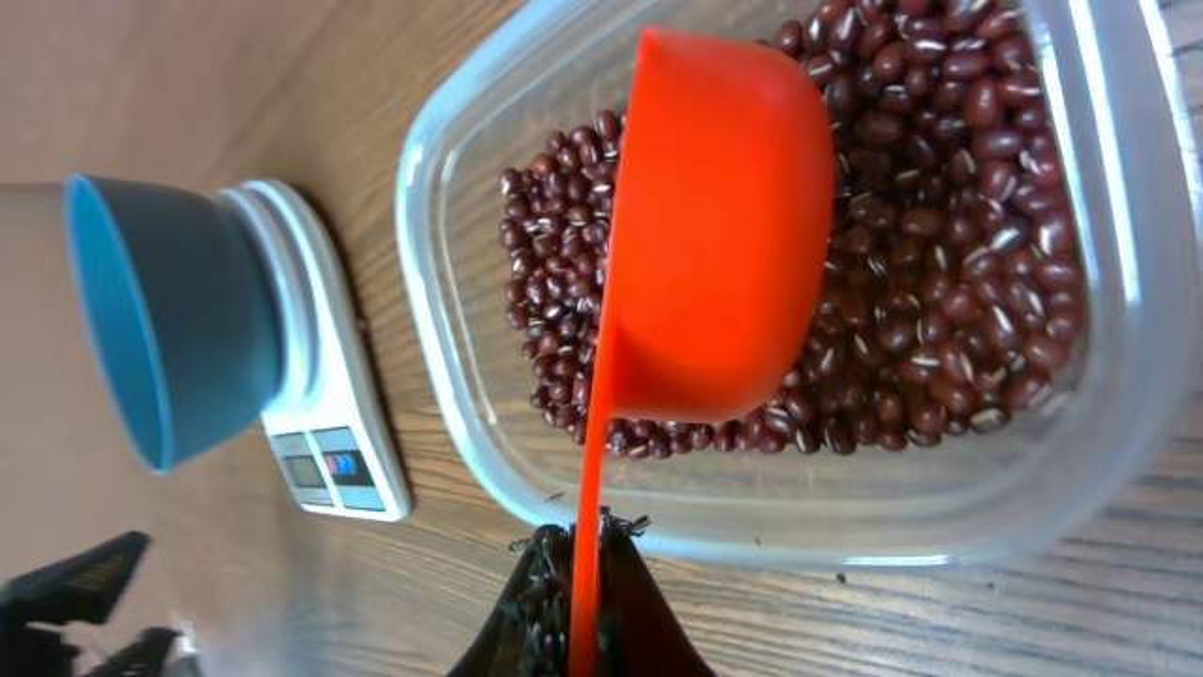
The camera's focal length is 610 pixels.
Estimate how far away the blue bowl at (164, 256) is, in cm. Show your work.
Real size ≈ 13.7 cm
Edge pixels: (143, 185), (219, 440)
Size in the image = √((219 - 143)² + (440 - 185)²) = 266 px
Distance = focal length × real size / size in the image = 610 × 13.7 / 266 = 31.4 cm
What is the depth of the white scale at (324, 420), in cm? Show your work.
Real size ≈ 21.2 cm
Edge pixels: (254, 182), (352, 516)
Size in the image = √((352 - 254)² + (516 - 182)²) = 348 px
Distance = focal length × real size / size in the image = 610 × 21.2 / 348 = 37.2 cm
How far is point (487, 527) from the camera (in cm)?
31.0
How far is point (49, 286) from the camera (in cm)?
87.6
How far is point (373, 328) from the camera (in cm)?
34.9
